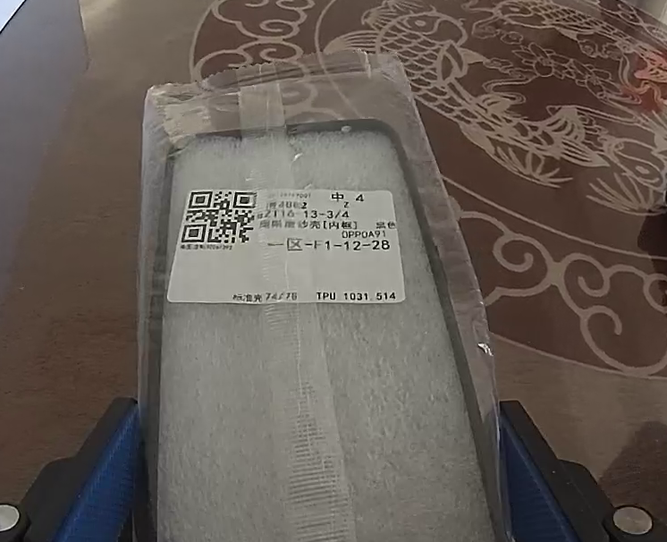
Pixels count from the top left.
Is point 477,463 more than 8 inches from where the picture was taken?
Nope.
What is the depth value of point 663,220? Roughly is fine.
Roughly 8 inches.
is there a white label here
Yep.
